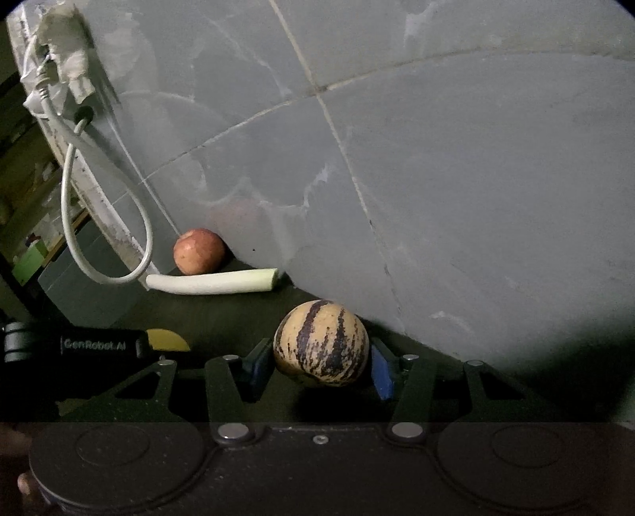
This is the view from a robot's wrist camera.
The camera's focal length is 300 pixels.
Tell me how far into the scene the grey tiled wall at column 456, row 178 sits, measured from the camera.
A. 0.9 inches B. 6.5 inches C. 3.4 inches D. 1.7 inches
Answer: C.
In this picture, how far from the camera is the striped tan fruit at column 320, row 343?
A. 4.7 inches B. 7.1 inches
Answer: A.
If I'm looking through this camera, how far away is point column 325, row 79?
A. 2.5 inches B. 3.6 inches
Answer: B.
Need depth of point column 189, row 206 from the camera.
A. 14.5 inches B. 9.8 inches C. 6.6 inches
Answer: A.
